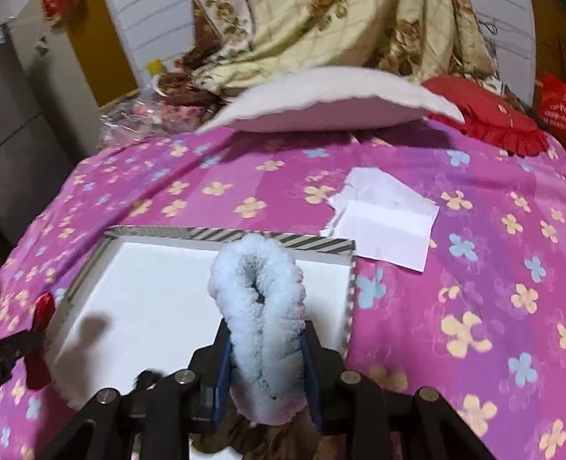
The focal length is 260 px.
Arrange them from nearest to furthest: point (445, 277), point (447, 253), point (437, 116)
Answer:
point (445, 277) → point (447, 253) → point (437, 116)

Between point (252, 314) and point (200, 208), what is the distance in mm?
296

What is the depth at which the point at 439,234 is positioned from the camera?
26.3 centimetres

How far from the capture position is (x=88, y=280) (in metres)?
0.280

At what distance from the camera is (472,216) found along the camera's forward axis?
0.899ft

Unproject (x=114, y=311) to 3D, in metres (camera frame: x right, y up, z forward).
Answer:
(-0.202, -0.093, 0.255)

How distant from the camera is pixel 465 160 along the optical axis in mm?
319

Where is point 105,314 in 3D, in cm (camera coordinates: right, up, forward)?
(-21.6, -9.8, 25.3)

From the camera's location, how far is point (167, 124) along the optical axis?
75.3 centimetres

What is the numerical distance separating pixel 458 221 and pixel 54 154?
1.655 m

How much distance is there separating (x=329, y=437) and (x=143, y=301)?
0.781 ft

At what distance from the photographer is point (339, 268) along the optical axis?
24.9 cm

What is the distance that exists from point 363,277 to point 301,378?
0.165 metres

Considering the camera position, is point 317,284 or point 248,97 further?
point 248,97

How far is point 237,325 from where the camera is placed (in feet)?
0.326

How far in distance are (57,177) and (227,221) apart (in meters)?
1.370

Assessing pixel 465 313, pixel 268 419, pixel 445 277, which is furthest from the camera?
pixel 445 277

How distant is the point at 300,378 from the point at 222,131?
0.578 metres

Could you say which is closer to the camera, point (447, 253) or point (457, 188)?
point (447, 253)

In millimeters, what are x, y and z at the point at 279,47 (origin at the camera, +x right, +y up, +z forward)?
(2, 582, 685)

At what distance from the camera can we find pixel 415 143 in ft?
1.289

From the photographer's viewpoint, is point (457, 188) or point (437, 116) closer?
point (457, 188)

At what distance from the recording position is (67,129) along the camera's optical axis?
1.196 meters
